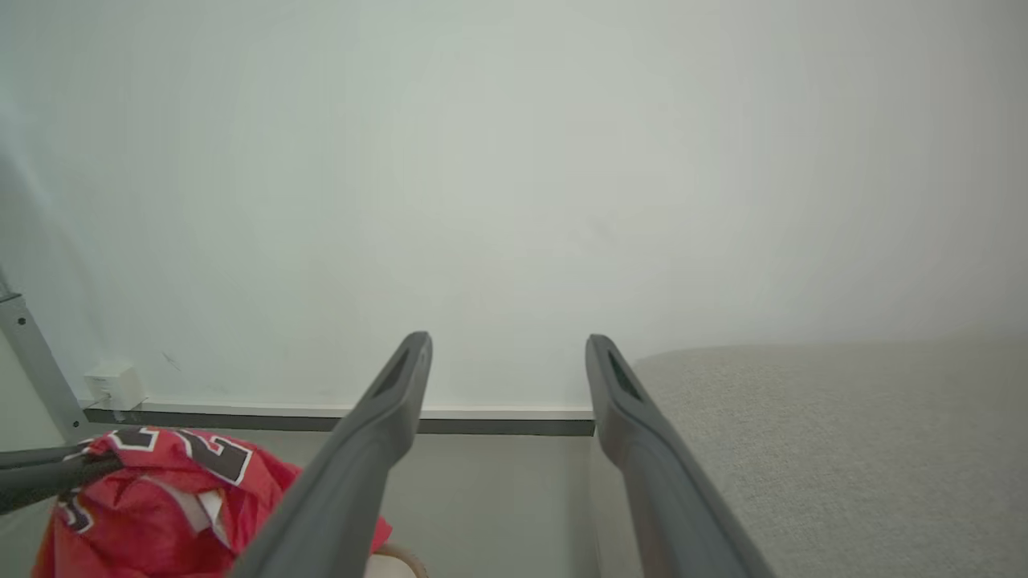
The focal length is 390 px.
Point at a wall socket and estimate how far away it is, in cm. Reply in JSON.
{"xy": [112, 384], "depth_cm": 81.5}
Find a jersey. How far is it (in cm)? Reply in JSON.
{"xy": [161, 489], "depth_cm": 23.5}
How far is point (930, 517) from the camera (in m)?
0.232
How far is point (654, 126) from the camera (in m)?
0.586
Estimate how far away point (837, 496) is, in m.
0.261
